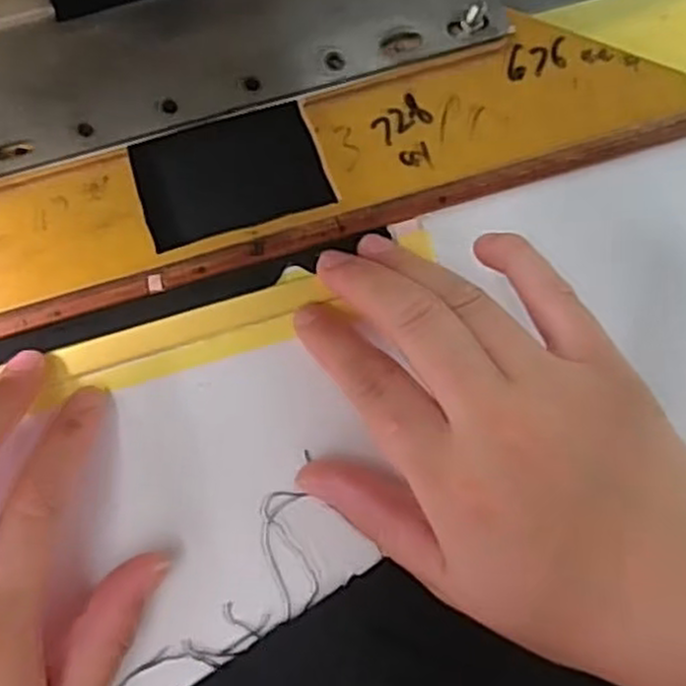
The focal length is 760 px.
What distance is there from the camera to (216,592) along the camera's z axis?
250 millimetres

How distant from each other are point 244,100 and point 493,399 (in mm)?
131

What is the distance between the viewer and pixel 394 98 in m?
0.274

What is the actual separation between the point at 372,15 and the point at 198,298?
0.120 m

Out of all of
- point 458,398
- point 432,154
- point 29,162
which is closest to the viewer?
point 458,398

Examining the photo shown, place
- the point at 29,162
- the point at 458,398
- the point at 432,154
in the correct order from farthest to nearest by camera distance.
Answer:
the point at 432,154
the point at 29,162
the point at 458,398

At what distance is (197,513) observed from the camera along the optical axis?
0.830 ft

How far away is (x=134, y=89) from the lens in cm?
25.4

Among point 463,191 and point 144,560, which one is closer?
point 144,560

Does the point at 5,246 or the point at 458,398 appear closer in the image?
the point at 458,398

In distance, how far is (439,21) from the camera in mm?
272

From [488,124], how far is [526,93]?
0.063ft

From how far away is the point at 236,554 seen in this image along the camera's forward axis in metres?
0.252

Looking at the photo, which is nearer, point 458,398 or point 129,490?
point 458,398

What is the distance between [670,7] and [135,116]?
21.1cm

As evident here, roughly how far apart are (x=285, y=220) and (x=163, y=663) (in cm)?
14.8

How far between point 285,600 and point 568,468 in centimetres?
9.9

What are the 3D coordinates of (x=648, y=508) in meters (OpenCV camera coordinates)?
(0.077, 0.041, 0.218)

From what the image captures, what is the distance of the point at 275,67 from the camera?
0.261 m

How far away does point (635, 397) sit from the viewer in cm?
22.7

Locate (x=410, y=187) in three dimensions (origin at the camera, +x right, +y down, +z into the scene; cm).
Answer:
(2.2, -5.6, 27.2)

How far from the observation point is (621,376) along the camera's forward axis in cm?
22.7

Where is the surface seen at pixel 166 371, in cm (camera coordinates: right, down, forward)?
(-6.3, 0.9, 26.1)
